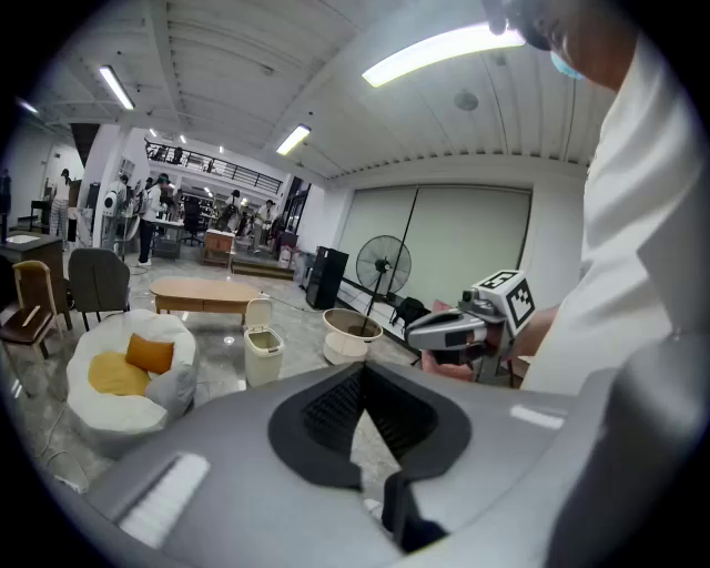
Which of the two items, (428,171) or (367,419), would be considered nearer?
(367,419)

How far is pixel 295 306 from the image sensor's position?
2605mm

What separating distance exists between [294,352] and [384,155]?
3287 millimetres

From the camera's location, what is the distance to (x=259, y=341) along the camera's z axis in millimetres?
1091

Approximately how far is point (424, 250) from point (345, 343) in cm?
189.6

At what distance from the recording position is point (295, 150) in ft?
9.475

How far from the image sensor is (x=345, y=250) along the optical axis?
12.565 feet

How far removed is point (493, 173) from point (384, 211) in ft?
6.489

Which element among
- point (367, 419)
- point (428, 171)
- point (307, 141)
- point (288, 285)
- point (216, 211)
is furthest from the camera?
point (216, 211)

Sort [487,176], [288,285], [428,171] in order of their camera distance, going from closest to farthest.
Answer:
1. [487,176]
2. [428,171]
3. [288,285]

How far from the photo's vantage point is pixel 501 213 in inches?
66.92

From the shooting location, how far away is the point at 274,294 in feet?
9.100

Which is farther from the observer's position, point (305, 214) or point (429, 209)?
point (305, 214)

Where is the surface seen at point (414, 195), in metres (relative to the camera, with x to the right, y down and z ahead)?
(0.970, -1.567, 2.672)

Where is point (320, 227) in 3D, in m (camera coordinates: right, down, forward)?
(-1.076, -1.557, 4.400)

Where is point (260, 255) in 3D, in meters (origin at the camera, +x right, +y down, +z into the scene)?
(-2.770, -0.807, 4.250)

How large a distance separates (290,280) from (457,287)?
3.564 metres

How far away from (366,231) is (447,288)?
2.020 m

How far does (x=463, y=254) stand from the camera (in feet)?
6.792

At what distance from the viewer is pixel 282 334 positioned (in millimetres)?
1767

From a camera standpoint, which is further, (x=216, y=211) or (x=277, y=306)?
(x=216, y=211)

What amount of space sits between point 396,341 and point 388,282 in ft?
3.137

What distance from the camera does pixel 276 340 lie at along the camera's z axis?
105.7 cm
